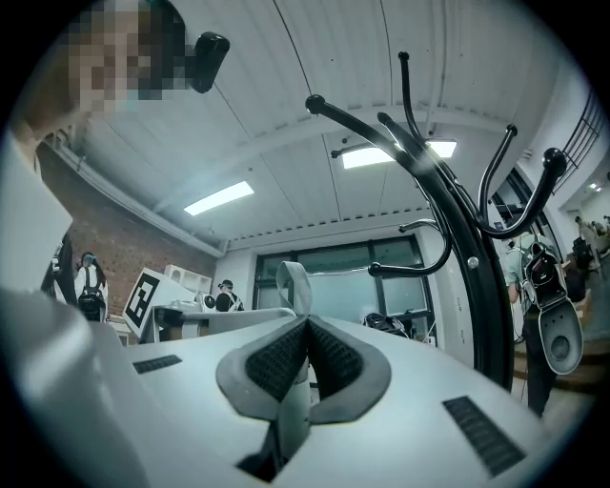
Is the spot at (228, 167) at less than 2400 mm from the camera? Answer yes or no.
yes
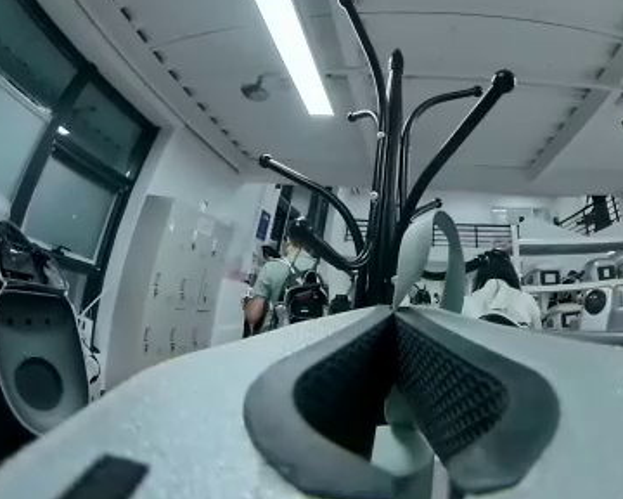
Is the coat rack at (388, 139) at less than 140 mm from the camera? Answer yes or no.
no
